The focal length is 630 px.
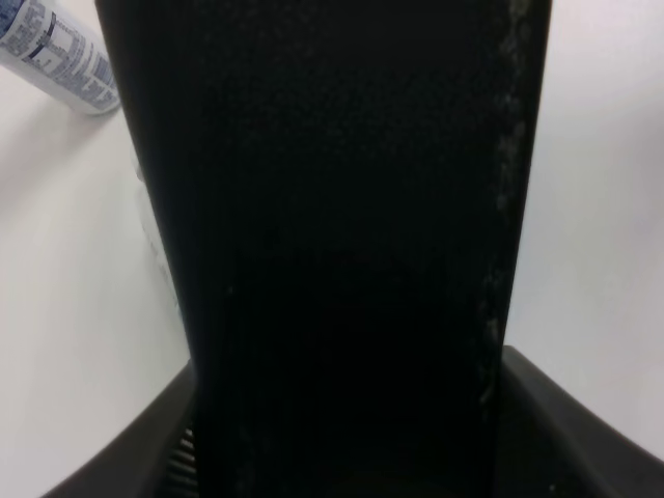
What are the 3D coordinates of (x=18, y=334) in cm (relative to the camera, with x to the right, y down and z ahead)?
(-20.4, 5.4, 41.1)

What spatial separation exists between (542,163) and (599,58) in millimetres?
67

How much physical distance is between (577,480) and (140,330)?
35.1cm

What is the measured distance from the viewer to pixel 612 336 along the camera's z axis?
32.6 centimetres

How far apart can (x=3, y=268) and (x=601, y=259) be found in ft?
1.214

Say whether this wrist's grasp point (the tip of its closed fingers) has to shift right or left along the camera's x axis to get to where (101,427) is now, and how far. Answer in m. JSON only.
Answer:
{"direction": "left", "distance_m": 0.145}

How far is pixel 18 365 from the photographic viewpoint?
16.04 inches

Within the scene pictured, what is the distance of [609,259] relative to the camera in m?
0.334

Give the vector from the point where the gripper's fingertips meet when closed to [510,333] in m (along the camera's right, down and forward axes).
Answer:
(0.090, 0.017, 0.219)

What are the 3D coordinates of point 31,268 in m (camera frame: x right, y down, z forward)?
(-0.199, 0.012, 0.418)

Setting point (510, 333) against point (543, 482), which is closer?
point (543, 482)

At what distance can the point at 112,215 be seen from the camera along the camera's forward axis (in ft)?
1.345

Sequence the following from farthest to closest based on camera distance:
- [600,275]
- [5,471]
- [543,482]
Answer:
[5,471], [600,275], [543,482]

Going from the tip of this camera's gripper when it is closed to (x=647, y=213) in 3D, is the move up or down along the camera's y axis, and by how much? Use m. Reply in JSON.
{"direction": "up", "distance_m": 0.047}

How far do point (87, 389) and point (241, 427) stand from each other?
1.108ft

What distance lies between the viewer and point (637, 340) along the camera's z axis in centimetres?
32.3

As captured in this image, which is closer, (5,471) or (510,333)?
(510,333)

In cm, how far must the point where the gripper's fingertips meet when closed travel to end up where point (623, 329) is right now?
25.1

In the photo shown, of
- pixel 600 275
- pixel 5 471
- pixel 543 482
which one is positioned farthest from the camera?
pixel 5 471

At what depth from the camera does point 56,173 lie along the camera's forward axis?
426mm

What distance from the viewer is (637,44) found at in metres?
0.351

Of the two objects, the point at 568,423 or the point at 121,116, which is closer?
the point at 568,423

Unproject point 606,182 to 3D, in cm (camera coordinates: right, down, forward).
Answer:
(14.5, -3.7, 34.1)

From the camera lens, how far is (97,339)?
0.397m

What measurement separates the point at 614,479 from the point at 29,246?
0.422 m

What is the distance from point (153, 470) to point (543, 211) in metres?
0.305

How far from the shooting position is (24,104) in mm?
443
